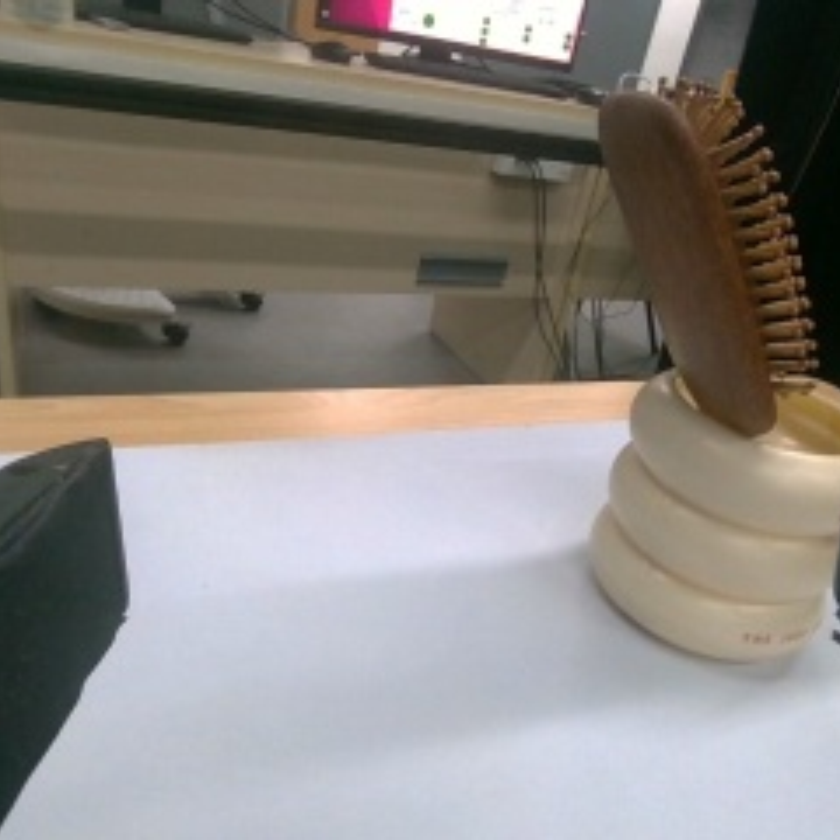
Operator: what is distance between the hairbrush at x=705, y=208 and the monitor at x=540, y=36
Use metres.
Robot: 1.736 metres.
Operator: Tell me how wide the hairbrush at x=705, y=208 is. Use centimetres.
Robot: 4.6 centimetres.
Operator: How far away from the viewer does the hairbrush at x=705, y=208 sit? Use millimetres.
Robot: 227 millimetres.
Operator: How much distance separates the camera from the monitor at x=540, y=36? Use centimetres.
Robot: 174.0 centimetres.
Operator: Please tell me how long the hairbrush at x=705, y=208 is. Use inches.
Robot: 4.8 inches.
